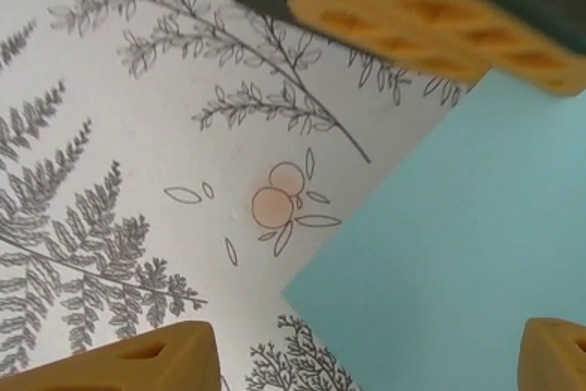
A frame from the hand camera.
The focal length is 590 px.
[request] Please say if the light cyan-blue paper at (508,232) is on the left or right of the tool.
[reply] right
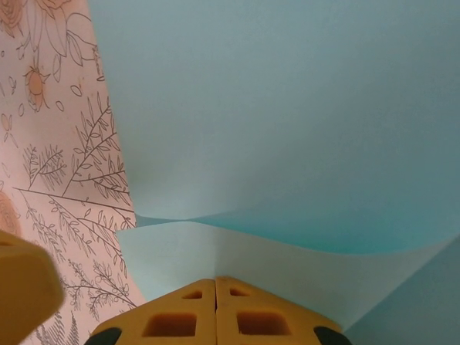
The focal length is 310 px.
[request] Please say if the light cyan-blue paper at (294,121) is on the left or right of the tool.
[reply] right
